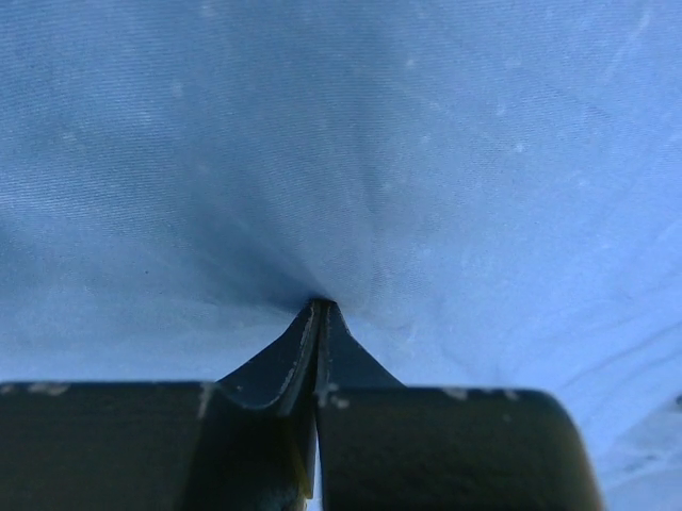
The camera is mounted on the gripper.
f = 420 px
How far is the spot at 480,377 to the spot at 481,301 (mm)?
About 59 mm.
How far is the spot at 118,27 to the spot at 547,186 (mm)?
About 121 mm.
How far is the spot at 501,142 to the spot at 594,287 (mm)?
About 92 mm.
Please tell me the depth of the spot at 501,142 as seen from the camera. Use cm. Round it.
About 12 cm.
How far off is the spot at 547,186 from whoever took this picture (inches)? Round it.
About 5 in.
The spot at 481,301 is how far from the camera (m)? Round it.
About 0.16 m.
